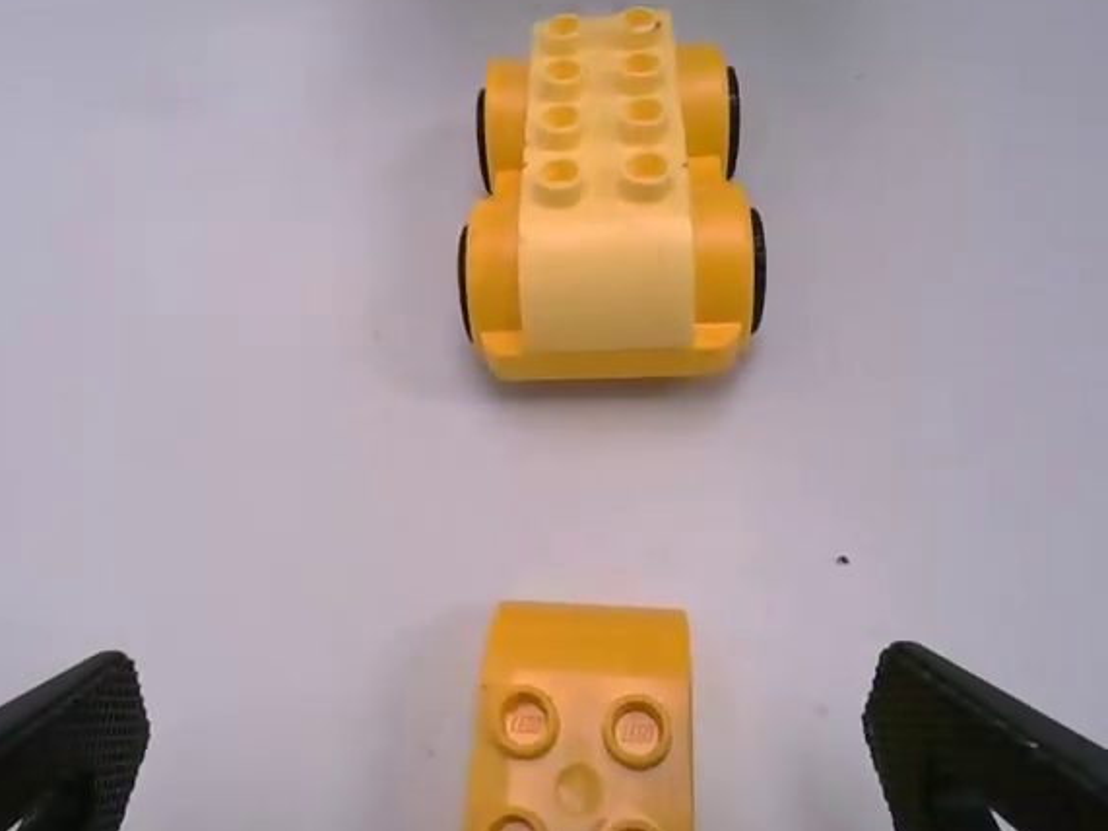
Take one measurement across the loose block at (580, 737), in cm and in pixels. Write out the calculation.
Real size ≈ 3.0 cm
Opposite edges: (476, 737), (691, 737)
Size in pixels = 691 - 476 = 215 px
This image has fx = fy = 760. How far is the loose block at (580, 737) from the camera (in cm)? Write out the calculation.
Distance = focal length × real size / size in pixels = 760 × 3.0 / 215 = 10.6 cm
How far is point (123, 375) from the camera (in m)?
0.185
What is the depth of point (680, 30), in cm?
22.8
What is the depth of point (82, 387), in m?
0.185
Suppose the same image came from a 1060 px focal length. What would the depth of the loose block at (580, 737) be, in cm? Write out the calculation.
Distance = focal length × real size / size in pixels = 1060 × 3.0 / 215 = 14.8 cm
